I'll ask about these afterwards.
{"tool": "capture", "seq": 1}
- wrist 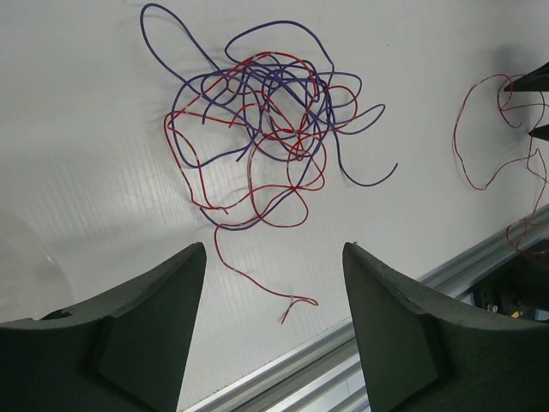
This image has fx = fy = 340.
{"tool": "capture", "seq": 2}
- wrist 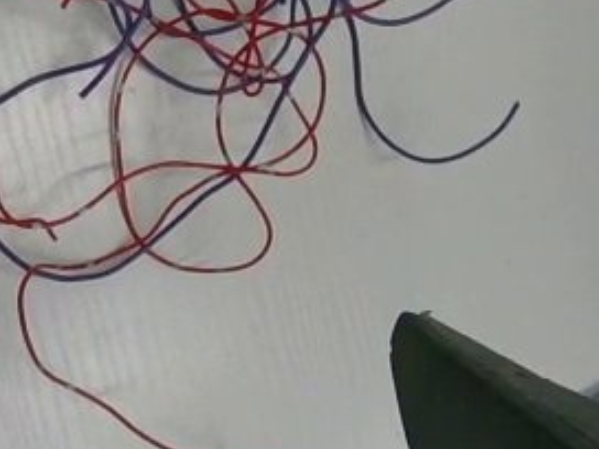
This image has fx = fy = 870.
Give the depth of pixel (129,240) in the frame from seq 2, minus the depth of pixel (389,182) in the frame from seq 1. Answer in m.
-0.091 meters.
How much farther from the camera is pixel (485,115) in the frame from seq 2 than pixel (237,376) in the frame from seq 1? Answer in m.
0.071 meters.
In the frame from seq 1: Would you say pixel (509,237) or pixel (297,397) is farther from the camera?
Pixel (509,237).
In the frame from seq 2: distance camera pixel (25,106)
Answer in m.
0.243 meters.
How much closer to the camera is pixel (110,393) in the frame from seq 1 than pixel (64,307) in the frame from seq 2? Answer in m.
0.185 meters.
